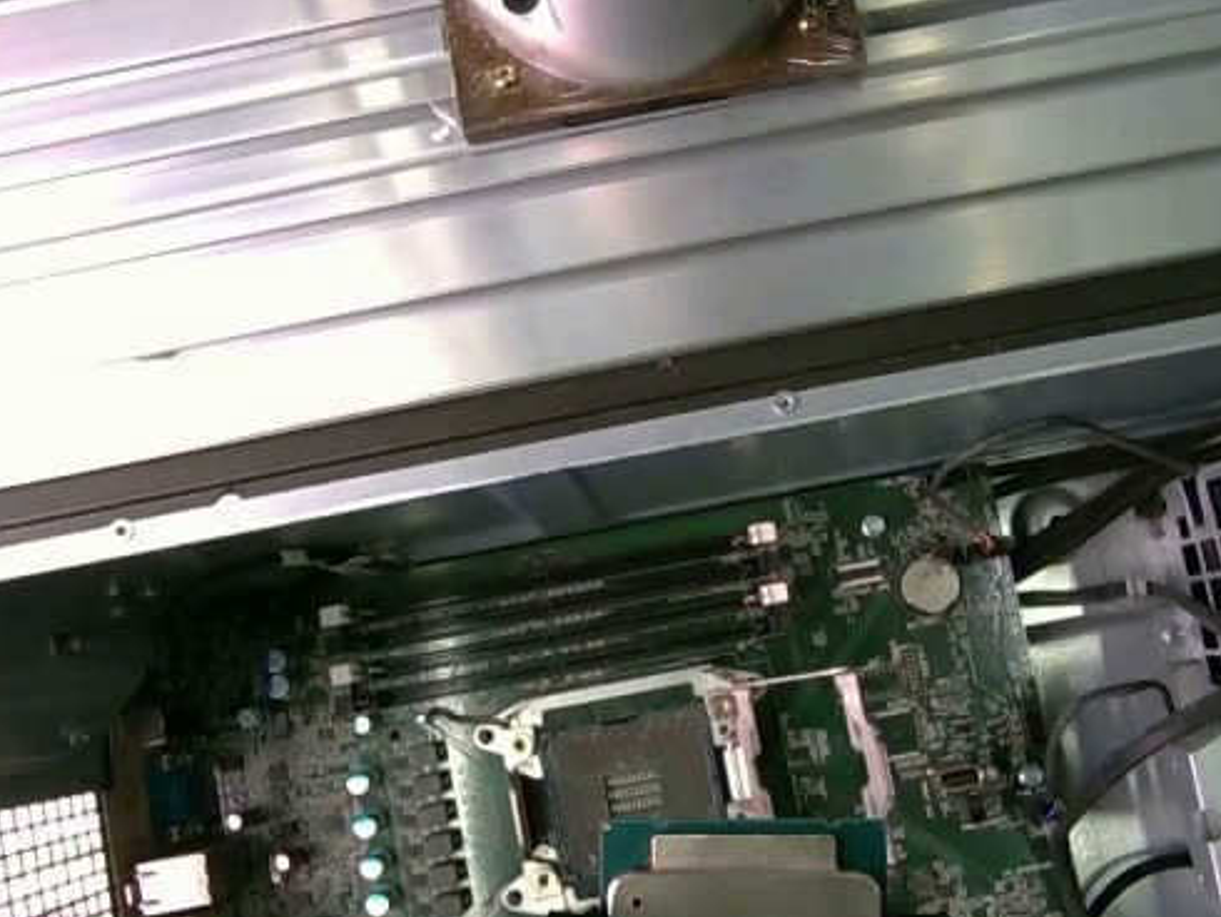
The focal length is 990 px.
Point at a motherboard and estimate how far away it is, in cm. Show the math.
Location: (414, 743)
Opposite edges: (164, 845), (1034, 737)
Span in the image = √((1034 − 164)² + (845 − 737)²) = 877 px
True span ≈ 29.8 cm
Distance = focal length × true span ÷ span in the image = 990 × 29.8 ÷ 877 = 33.6 cm
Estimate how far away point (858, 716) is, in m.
0.301
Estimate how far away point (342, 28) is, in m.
0.392
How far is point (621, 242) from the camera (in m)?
0.381
